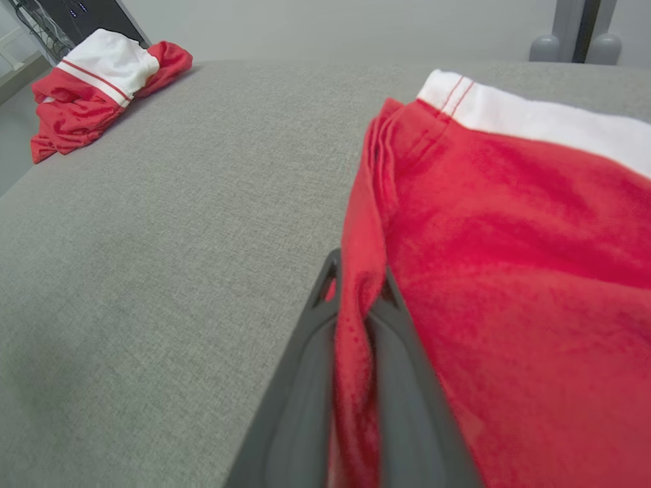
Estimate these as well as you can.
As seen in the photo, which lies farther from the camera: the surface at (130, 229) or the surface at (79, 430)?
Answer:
the surface at (130, 229)
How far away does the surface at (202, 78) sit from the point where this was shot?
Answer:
426 millimetres
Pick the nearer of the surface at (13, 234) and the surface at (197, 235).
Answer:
the surface at (197, 235)
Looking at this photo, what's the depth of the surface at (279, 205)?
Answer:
222 millimetres
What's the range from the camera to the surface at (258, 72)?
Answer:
386 millimetres
